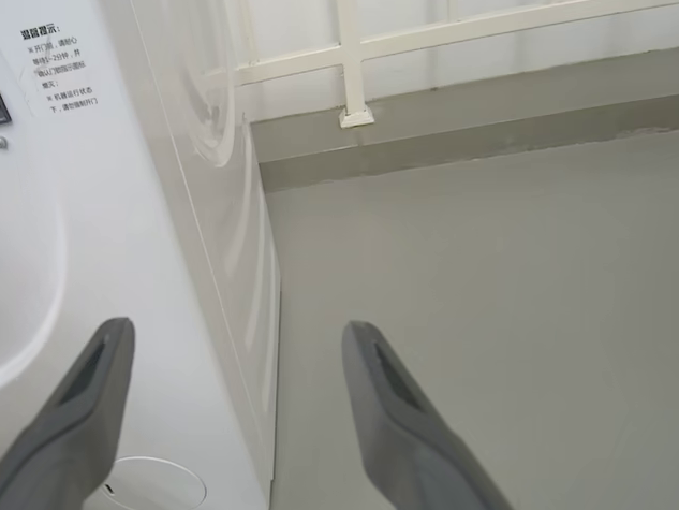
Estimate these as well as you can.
### Which lies at the greater depth: the white railing @ (508, 20) or the round cap @ (151, 483)?
The white railing is more distant.

### Which lies at the greater depth: the surface at (175, 100) or the surface at (533, 467)?
The surface at (533, 467) is more distant.

### Which lies at the greater depth: the surface at (75, 463) or the surface at (426, 17)?
The surface at (426, 17) is more distant.

